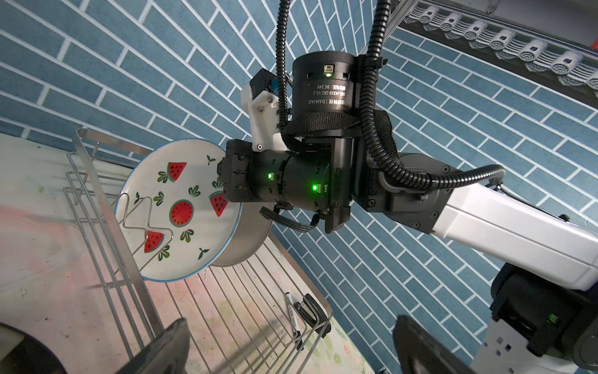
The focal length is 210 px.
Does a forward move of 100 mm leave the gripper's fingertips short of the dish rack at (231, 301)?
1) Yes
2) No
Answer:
1
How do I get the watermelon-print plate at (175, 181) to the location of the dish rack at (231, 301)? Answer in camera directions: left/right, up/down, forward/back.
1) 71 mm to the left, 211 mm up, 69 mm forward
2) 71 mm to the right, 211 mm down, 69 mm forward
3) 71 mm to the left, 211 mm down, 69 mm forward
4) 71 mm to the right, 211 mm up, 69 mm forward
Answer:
2
